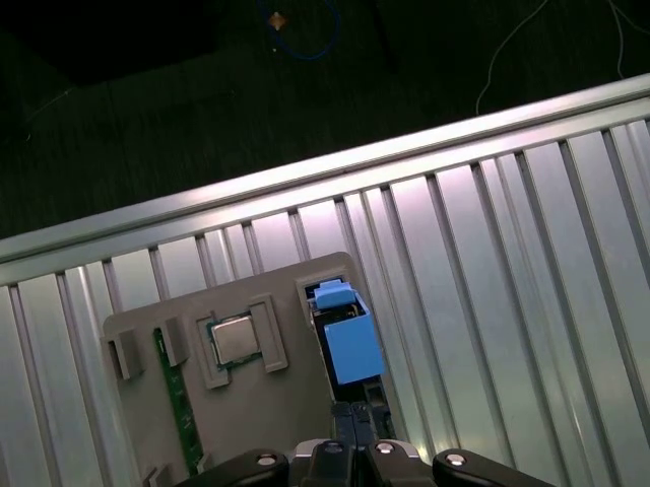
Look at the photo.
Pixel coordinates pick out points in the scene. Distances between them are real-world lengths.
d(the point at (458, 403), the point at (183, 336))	22.4 cm
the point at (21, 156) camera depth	112.7 cm
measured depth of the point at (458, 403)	32.1 cm
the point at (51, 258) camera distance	32.3 cm
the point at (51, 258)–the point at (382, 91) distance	102.5 cm
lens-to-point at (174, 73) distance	114.0 cm
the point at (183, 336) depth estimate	30.9 cm
